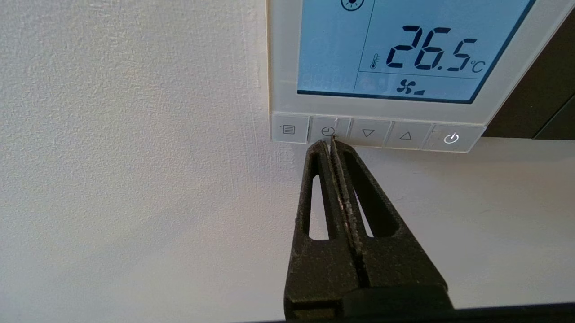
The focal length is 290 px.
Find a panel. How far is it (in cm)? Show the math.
Pixel: (283, 58)
Opposite edges: (269, 76), (523, 76)
Apparent span = 523 - 269 = 254 px
True span ≈ 8.7 cm
Distance from the camera = focal length × true span / apparent span = 290 × 8.7 / 254 = 9.9 cm
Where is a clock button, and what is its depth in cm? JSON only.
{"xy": [328, 130], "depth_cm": 11.7}
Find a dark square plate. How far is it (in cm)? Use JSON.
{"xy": [534, 103], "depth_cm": 11.2}
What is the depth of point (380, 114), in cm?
11.1
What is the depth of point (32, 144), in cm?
14.9
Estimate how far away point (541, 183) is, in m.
0.164
